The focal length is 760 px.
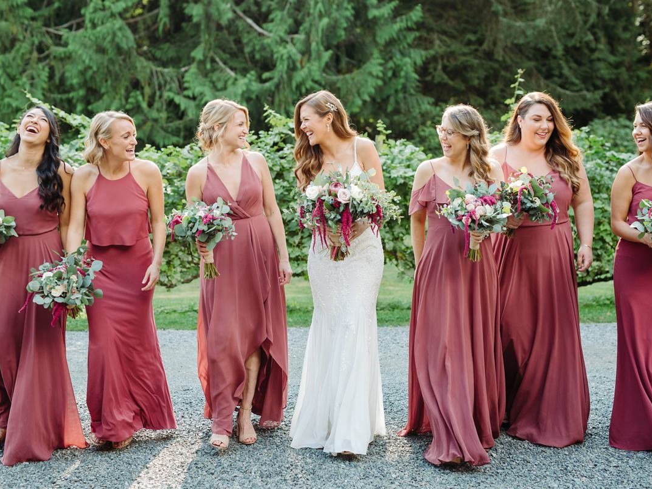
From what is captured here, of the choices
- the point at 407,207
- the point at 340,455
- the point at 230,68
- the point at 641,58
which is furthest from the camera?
the point at 641,58

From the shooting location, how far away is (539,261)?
19.2ft

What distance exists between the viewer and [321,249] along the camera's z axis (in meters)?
5.79

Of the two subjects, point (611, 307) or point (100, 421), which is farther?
point (611, 307)

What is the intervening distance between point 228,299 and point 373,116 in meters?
14.5

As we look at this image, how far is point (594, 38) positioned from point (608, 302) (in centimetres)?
1212

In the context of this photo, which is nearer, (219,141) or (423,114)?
(219,141)

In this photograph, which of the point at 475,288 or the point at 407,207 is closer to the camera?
the point at 475,288

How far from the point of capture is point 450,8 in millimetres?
21752

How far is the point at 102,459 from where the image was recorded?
542cm

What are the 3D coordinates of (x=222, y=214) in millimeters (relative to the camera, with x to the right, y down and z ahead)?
(-734, -209, 5405)

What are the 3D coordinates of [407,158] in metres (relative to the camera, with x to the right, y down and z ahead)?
(1.18, -1.23, 10.95)

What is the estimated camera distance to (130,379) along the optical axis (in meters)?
5.77

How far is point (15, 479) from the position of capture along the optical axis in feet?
16.6

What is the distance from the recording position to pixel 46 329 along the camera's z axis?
5613 millimetres

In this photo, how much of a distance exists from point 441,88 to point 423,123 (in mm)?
1897

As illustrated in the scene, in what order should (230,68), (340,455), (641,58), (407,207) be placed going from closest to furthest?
1. (340,455)
2. (407,207)
3. (230,68)
4. (641,58)

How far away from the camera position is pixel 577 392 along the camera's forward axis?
18.8 ft

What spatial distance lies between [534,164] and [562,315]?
1.19 metres

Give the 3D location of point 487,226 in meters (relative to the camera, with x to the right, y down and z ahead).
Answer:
(1.09, -0.12, 5.10)

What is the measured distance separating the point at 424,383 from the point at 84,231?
2.80 metres

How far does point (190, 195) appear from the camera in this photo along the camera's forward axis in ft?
18.9

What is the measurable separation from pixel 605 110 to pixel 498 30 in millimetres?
4451
